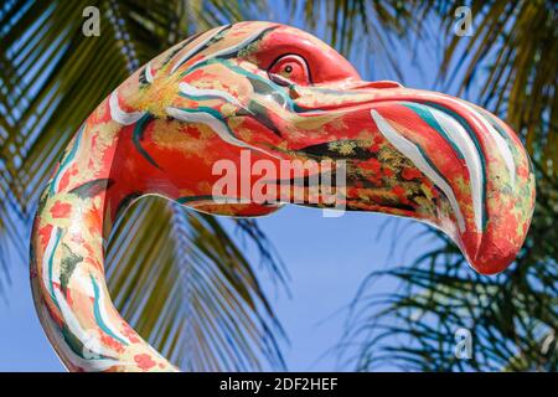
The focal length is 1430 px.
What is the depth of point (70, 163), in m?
2.277
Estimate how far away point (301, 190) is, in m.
2.168
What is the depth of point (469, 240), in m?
1.985
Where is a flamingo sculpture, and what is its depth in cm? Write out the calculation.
Position in the image: (273, 127)
Edges: (39, 209), (507, 127)
Size in the image = √((507 - 39)² + (209 - 127)²) = 475 px
True size ≈ 72.0 cm
Distance from the camera = focal length × true size / size in the image = 1430 × 72.0 / 475 = 216.8 cm
